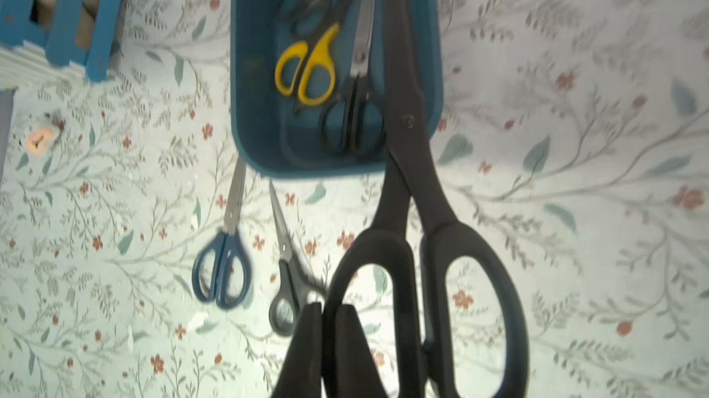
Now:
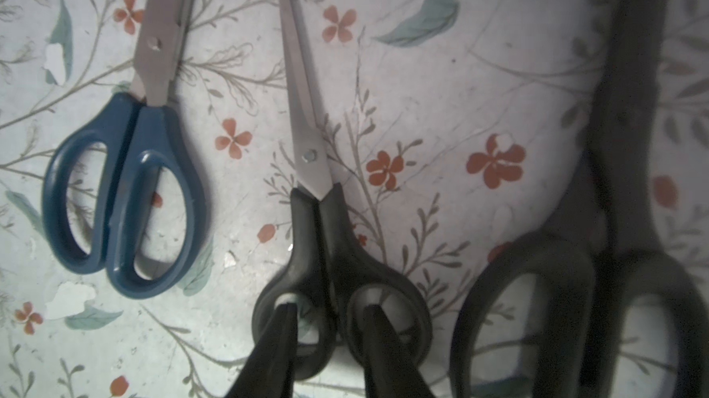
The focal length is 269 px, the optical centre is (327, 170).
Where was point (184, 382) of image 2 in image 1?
[245, 351]
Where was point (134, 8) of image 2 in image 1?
[223, 199]
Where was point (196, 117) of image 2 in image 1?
[245, 235]
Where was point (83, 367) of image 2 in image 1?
[202, 351]
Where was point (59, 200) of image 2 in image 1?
[196, 276]
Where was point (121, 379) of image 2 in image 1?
[219, 354]
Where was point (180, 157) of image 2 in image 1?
[240, 252]
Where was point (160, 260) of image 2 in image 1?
[233, 296]
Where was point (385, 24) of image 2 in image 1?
[305, 197]
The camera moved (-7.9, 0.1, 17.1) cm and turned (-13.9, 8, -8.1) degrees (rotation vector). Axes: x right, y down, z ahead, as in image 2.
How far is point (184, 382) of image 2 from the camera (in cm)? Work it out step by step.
Same point in image 1: (245, 351)
Lens distortion: small, but non-square pixels can throw off triangulation
Estimated depth ≈ 11.7 cm
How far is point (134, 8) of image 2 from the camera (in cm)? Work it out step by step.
Same point in image 1: (223, 199)
Lens distortion: small, but non-square pixels can throw off triangulation
Estimated depth ≈ 10.7 cm
